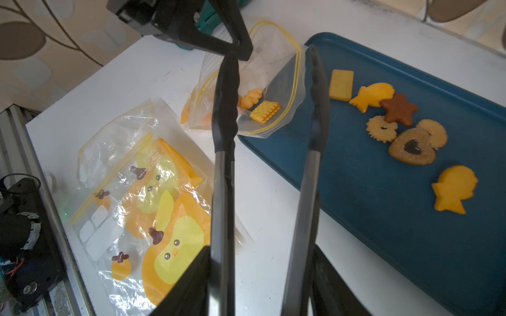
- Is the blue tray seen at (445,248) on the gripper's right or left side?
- Right.
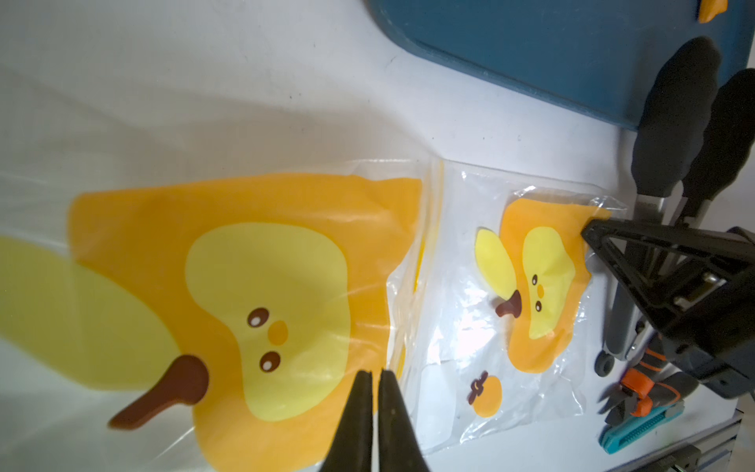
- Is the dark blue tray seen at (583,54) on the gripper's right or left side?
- Right.
